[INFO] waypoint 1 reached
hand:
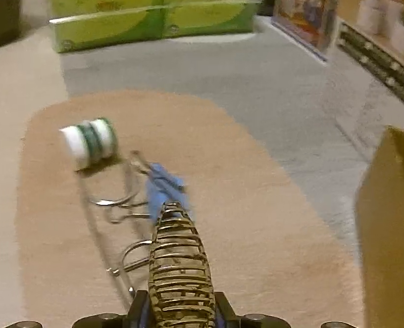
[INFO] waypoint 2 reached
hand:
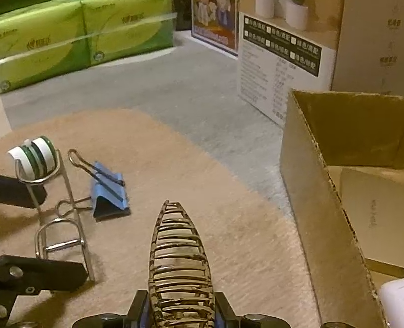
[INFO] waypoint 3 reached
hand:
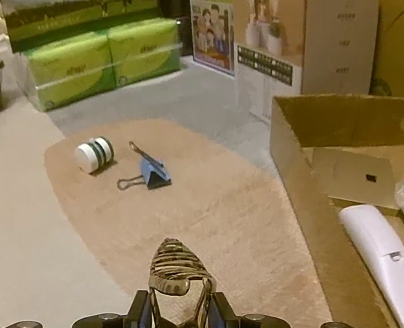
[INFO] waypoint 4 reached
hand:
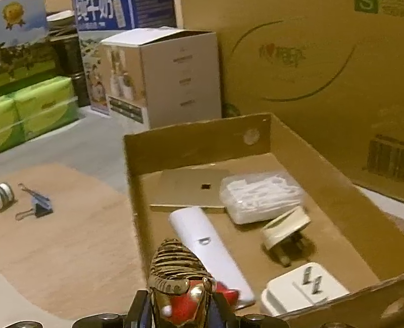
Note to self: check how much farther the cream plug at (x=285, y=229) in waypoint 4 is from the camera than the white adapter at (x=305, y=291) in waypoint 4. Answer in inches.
2.5 inches.
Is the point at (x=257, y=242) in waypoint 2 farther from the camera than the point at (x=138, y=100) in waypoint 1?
No.
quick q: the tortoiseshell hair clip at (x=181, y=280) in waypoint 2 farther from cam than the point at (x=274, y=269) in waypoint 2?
No.
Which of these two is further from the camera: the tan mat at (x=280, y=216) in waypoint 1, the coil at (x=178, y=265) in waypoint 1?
The tan mat.
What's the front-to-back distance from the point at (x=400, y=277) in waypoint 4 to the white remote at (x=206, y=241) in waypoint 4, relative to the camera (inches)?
4.9 inches.
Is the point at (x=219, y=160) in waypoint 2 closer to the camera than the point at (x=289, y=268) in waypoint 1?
No.
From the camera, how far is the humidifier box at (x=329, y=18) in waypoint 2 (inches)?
9.5 inches.
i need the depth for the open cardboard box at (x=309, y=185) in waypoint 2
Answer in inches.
7.8 inches.
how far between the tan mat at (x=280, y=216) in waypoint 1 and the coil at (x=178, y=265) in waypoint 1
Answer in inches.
4.8 inches.
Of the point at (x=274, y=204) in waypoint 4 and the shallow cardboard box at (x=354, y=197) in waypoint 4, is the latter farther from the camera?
No.
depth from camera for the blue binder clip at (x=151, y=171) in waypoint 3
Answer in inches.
14.0 inches.
